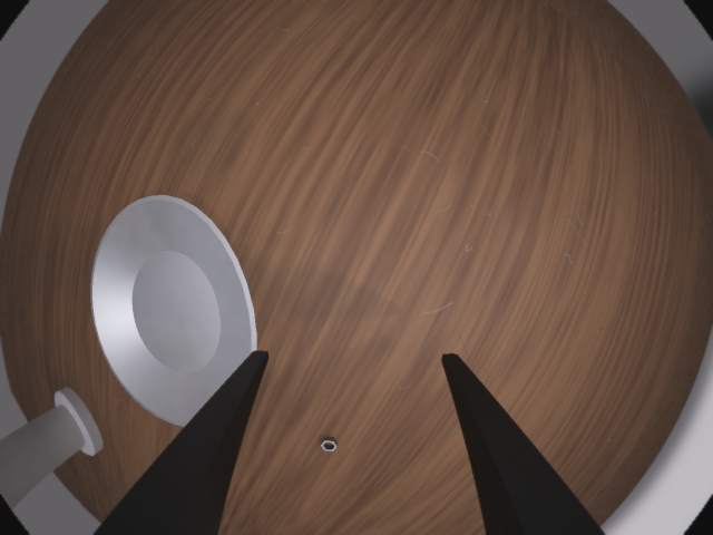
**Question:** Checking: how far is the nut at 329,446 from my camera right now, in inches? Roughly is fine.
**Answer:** around 6 inches

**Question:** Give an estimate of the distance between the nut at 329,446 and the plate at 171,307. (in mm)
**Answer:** around 140 millimetres

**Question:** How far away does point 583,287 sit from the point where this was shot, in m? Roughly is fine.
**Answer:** around 0.14 metres

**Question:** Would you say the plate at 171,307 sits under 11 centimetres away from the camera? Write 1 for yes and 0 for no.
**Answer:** 0

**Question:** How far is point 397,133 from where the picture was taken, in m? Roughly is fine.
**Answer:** around 0.14 metres

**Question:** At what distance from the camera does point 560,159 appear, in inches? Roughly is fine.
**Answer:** around 5 inches

